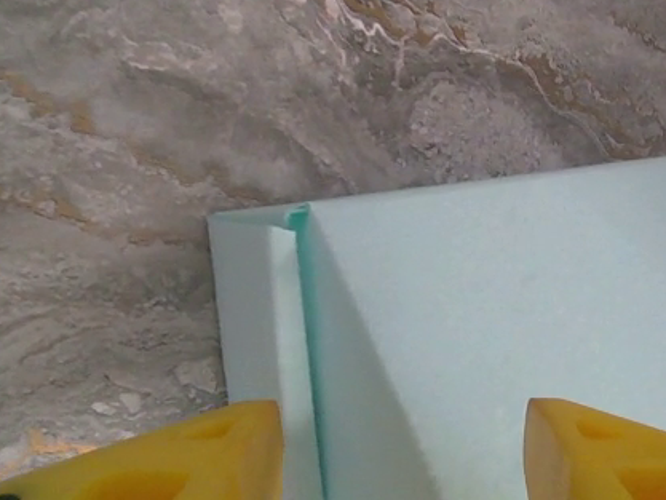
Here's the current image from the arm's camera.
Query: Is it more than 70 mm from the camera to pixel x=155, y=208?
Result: Yep
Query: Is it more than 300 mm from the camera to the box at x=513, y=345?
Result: Nope
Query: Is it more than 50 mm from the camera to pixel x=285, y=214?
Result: Yep
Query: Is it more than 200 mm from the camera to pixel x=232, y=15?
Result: Nope
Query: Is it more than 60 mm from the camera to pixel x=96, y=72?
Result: Yep
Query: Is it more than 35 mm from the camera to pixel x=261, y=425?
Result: Yep
